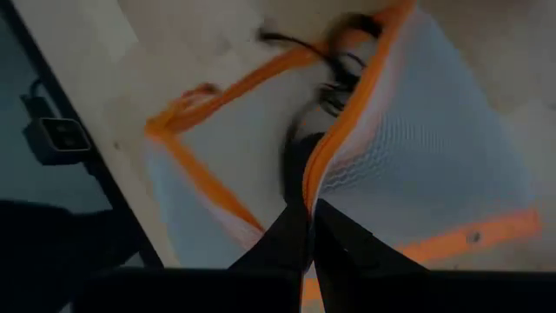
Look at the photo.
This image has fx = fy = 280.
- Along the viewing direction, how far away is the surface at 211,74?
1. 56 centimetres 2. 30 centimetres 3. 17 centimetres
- 2.
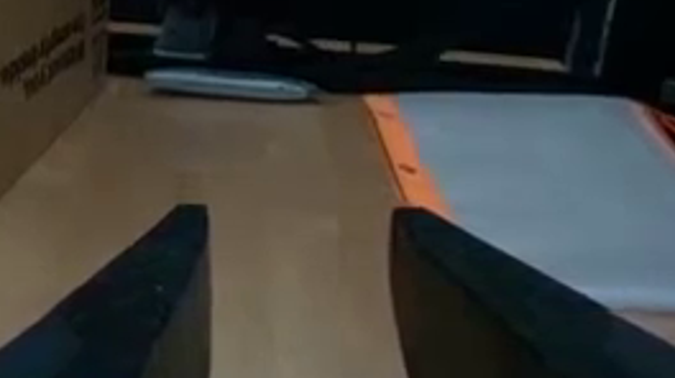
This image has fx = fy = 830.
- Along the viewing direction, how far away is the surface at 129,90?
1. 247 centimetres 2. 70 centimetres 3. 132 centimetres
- 2.
